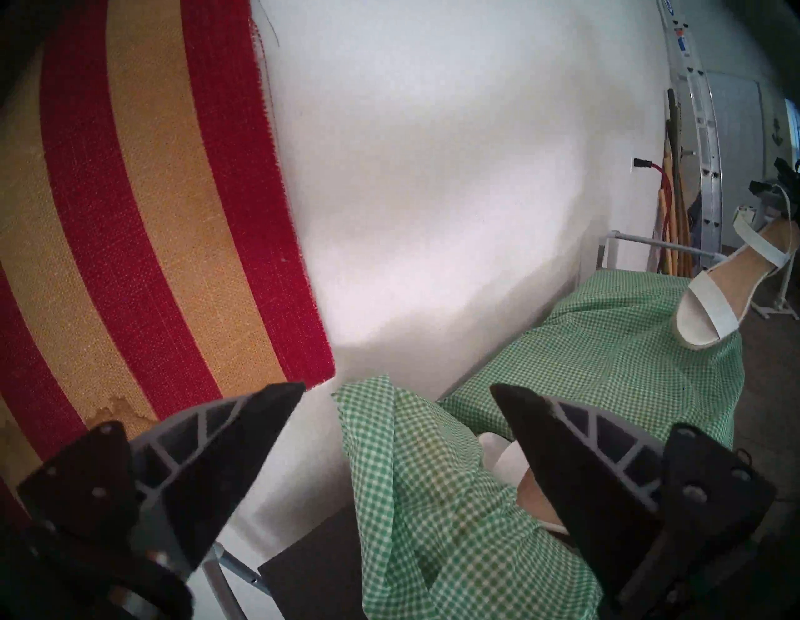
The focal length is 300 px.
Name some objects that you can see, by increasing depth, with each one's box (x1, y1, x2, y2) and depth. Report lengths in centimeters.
red striped fabric: [182, 0, 334, 387], 16.3 cm
green checkered cloth: [334, 271, 743, 620], 17.8 cm
white sandal: [478, 433, 568, 535], 30.5 cm

